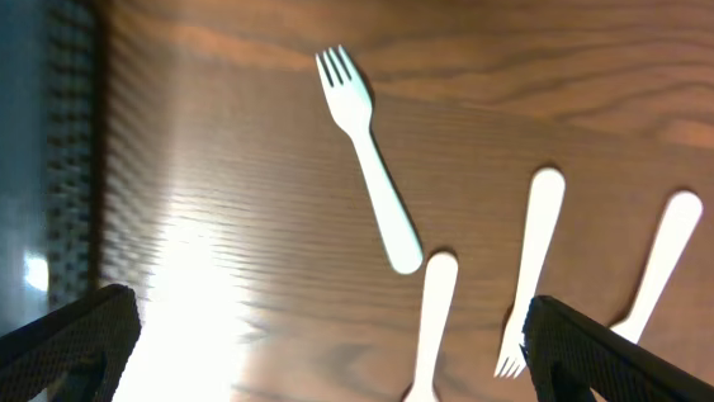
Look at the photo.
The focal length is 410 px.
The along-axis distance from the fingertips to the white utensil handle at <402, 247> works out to 0.170 m.
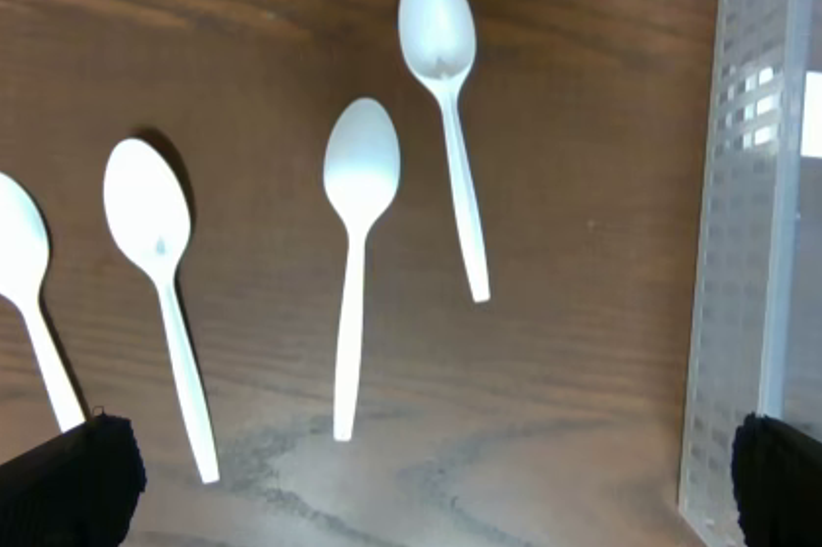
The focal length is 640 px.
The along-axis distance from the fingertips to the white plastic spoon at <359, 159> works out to 0.227 m.
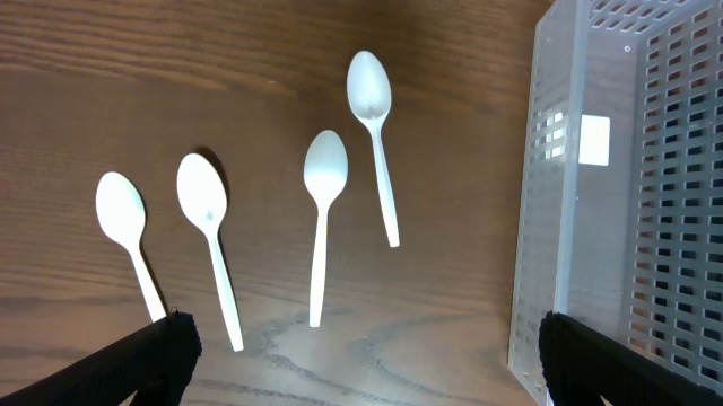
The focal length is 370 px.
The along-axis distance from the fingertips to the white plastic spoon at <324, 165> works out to 0.227 m.
